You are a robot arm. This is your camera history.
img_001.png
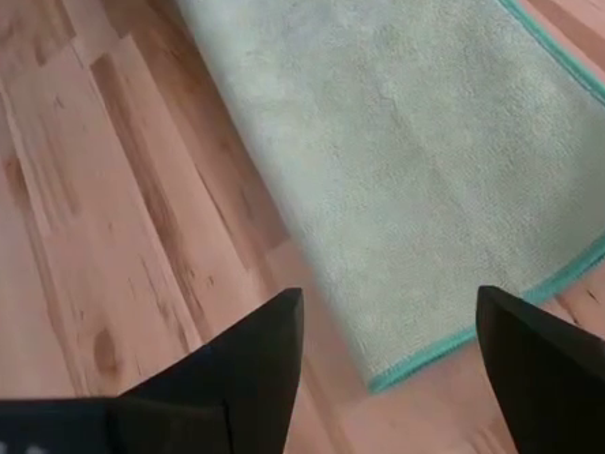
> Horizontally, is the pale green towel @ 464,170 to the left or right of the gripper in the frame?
right
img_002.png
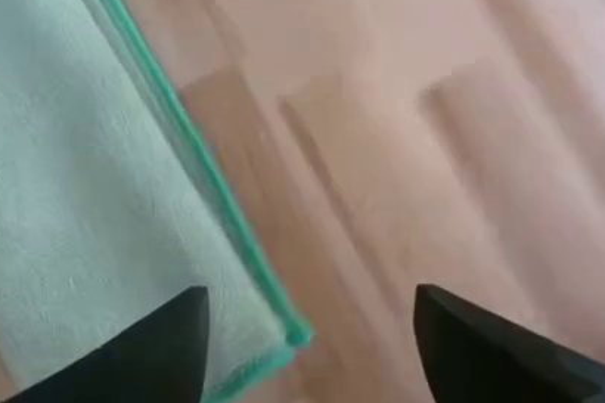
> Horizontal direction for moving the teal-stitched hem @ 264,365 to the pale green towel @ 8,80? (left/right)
left
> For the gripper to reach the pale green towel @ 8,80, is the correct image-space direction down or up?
up
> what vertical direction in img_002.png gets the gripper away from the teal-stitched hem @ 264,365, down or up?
up
